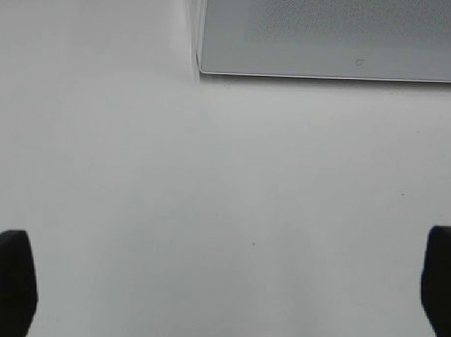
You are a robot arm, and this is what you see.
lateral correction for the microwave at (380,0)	right
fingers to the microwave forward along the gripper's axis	38.0 cm
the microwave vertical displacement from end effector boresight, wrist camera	2.8 cm up
